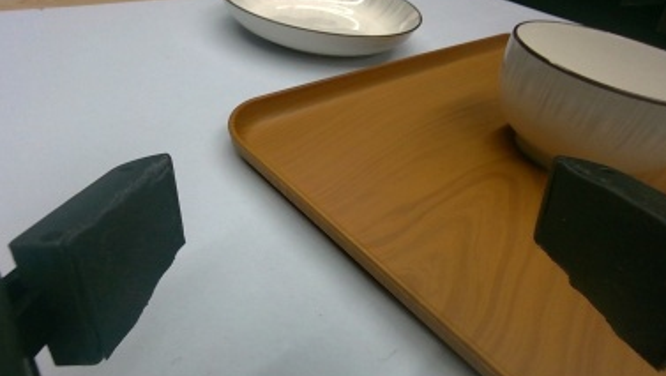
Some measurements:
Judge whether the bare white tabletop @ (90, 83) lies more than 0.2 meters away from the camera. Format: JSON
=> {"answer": true}
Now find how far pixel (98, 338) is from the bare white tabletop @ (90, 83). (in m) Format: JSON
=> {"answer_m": 0.230}
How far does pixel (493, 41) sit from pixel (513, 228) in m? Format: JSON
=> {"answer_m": 0.279}
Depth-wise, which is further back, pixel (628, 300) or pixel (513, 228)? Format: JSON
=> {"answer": "pixel (513, 228)"}
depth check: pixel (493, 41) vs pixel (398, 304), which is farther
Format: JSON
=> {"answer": "pixel (493, 41)"}
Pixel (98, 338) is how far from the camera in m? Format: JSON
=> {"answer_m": 0.061}
